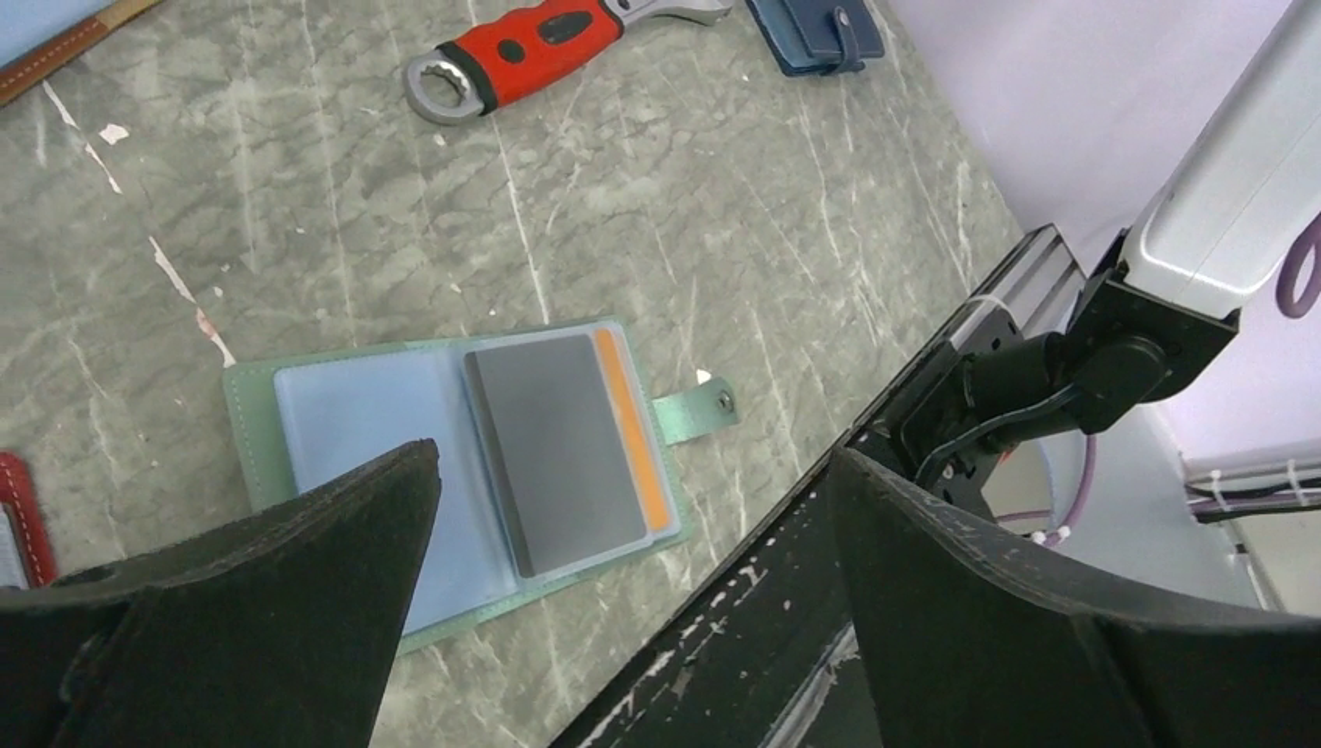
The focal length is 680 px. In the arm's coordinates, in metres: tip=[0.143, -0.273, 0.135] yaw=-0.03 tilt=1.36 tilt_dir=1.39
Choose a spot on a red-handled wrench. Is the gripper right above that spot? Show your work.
Red-handled wrench: pixel (516, 53)
Spot straight below the gripper: (456, 535)
Offset right in the picture ≈ -0.006 m, after correcting for the viewing angle (in raw pixels, the point is right of the landing spot)
Offset up in the picture ≈ 0.216 m
Picture right, in the arm's axes = (cos(yaw), sin(yaw)) = (cos(-0.03), sin(-0.03)) = (1.000, -0.030)
Picture up, in the arm's axes = (-sin(yaw), cos(yaw)) = (0.030, 1.000)
Move = offset right * picture right + offset up * picture up = -0.006 * (1.000, -0.030) + 0.216 * (0.030, 1.000) = (0.000, 0.216) m
Target = tip + move = (0.143, -0.273) + (0.000, 0.216) = (0.143, -0.057) m
Length of the move = sqrt(0.000^2 + 0.216^2) = 0.216 m
Lined up (within 0.02 m)? 0.216 >= 0.02, so no
